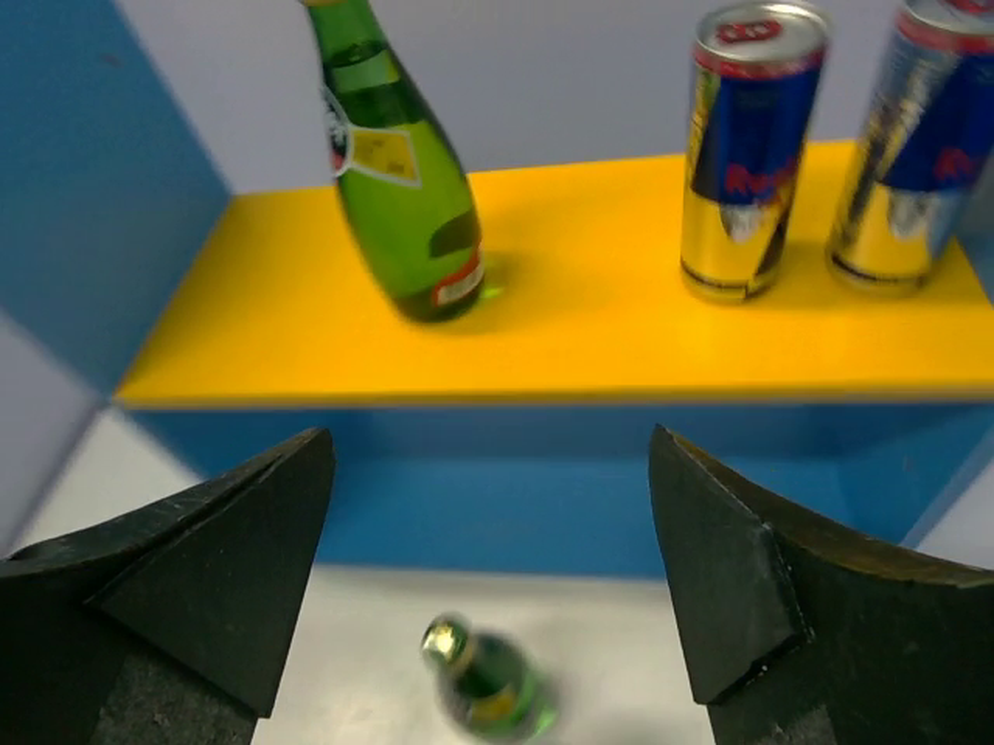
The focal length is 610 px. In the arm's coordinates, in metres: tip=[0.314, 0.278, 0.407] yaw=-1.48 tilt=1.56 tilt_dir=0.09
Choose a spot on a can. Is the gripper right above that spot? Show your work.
Can: at (757, 50)
Going straight down, the gripper lands at: (601, 725)
Gap right in the image ~ 0.104 m
Gap up in the image ~ 0.169 m
Image right, in the arm's axes = (cos(yaw), sin(yaw)) = (cos(-1.48), sin(-1.48)) = (0.091, -0.996)
Image up, in the arm's axes = (-sin(yaw), cos(yaw)) = (0.996, 0.091)
Move = gap right * image right + gap up * image up = 0.104 * (0.091, -0.996) + 0.169 * (0.996, 0.091) = (0.178, -0.088) m
Goal = tip + move = (0.314, 0.278) + (0.178, -0.088) = (0.492, 0.190) m
Length of the move = sqrt(0.178**2 + (-0.088)**2) = 0.199 m
Lined up (within 0.02 m)? 0.199 >= 0.02, so no
